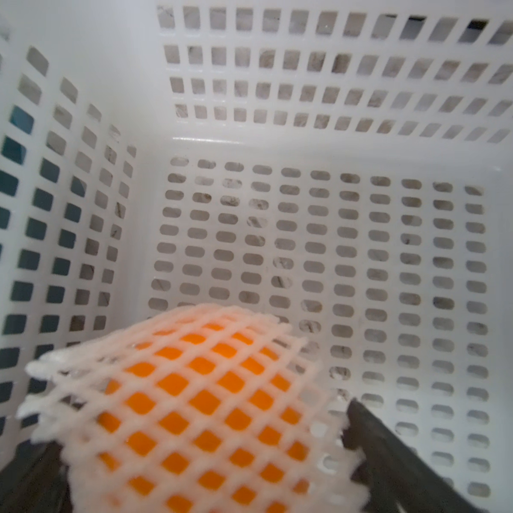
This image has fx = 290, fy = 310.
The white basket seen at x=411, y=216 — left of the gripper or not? no
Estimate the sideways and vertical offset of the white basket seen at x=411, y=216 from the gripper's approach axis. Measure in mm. 101 mm right, 38 mm up
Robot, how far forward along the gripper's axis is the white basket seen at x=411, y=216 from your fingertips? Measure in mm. approximately 80 mm
